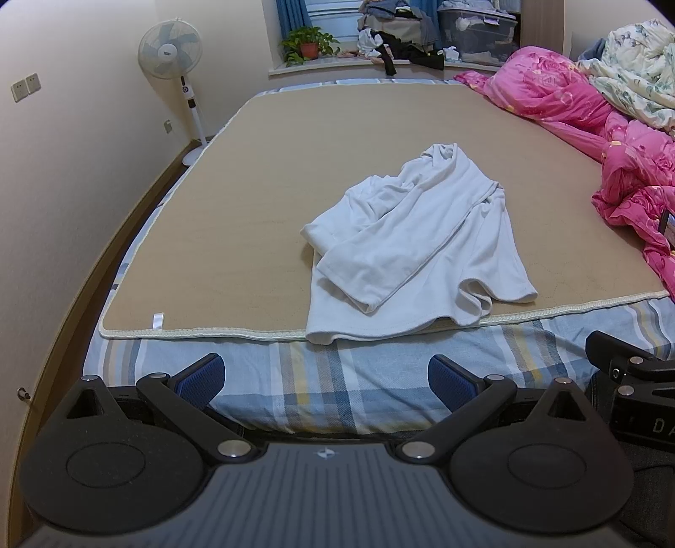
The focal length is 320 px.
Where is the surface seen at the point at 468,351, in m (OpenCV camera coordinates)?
(0.189, 0.093, 0.386)

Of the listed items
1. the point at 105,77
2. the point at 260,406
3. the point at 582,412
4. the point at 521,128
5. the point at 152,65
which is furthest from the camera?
the point at 152,65

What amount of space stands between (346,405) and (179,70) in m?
2.193

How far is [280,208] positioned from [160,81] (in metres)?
1.890

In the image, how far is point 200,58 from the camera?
1664 millimetres

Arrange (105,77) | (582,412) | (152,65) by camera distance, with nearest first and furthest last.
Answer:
(582,412) < (105,77) < (152,65)

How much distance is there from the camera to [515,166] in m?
0.720

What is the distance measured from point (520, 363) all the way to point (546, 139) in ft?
3.144

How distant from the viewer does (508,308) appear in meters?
0.415

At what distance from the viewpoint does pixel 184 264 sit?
563 mm

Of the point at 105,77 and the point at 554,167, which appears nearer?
the point at 554,167

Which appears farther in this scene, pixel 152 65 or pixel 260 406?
pixel 152 65

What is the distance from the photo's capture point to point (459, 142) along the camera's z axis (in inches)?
32.77

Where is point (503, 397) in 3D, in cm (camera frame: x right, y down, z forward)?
(5.3, 3.5, 8.0)

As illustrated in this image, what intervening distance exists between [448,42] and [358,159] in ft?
6.718

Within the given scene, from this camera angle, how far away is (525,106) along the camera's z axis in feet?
3.125

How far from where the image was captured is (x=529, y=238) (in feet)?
1.694

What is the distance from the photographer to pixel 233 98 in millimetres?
1958

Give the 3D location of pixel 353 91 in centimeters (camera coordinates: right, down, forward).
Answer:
(12.0, -91.9, 131.4)

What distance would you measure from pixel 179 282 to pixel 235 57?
79.66 inches

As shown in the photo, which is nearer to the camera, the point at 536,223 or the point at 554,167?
the point at 536,223

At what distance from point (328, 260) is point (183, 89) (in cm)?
206.5

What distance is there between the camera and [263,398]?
0.382 metres
